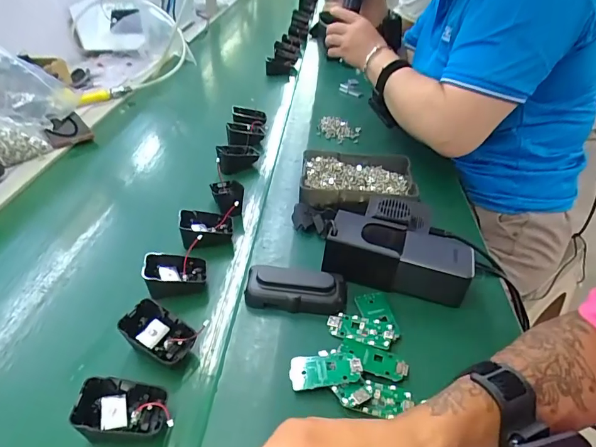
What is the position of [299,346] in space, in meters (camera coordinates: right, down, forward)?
(0.002, 0.121, 0.404)

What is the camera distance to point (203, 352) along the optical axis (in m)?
0.405

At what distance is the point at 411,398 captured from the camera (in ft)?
1.198

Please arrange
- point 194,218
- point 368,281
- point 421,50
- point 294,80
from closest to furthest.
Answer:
point 368,281, point 194,218, point 421,50, point 294,80

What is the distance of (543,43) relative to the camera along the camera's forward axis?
561 mm

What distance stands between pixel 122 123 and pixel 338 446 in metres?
0.949

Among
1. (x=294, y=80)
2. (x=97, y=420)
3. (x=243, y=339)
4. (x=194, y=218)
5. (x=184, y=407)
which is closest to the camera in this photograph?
(x=97, y=420)

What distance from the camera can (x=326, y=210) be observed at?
554 millimetres

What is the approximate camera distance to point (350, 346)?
0.401 m

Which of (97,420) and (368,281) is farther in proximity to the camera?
(368,281)

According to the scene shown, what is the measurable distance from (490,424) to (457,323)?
0.179 metres

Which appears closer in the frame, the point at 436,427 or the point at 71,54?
the point at 436,427

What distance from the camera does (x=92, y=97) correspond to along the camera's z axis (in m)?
0.954

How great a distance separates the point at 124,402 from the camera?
0.346 meters

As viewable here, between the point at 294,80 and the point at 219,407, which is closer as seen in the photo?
the point at 219,407

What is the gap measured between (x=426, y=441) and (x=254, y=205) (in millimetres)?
425

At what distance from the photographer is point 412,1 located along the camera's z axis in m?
1.485

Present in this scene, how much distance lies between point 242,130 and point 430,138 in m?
0.336

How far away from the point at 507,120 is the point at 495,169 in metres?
0.093

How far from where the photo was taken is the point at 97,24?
1.278 m

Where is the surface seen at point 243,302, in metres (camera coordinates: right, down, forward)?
(-0.059, 0.086, 0.447)

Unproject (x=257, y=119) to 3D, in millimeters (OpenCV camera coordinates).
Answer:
(-80, -203, 805)

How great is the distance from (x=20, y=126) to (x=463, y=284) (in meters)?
0.765
